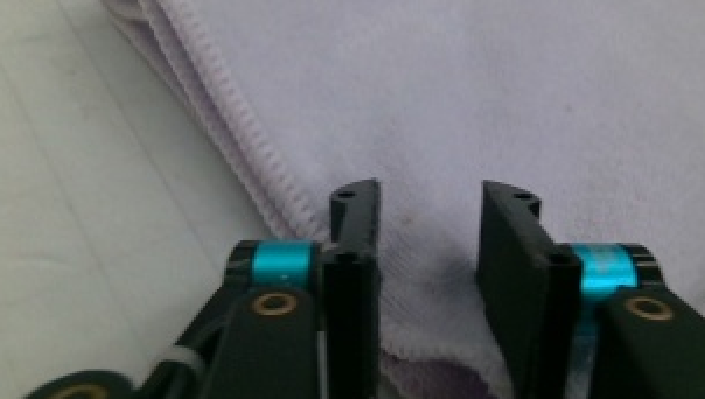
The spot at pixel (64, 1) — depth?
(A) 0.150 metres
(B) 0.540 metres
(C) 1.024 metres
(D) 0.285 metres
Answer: A
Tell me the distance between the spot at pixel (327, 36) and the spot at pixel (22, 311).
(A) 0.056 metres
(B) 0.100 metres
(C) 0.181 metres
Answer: B
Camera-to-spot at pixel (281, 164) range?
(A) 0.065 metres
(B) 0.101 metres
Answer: B
